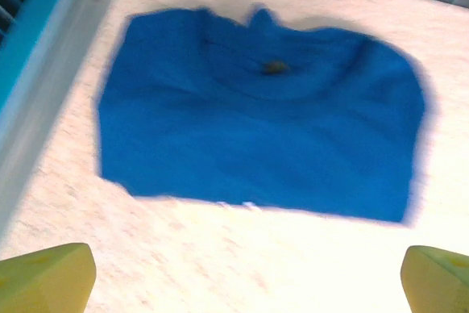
**Question:** How far is the blue cloth at (315, 135) in front of your fingers, counting only the gripper's forward direction?
**Answer:** About 6.0 in, forward only.

**Question:** The blue cloth at (315, 135) sits on which side of the fingers, left or right?
**Answer:** The answer is right.

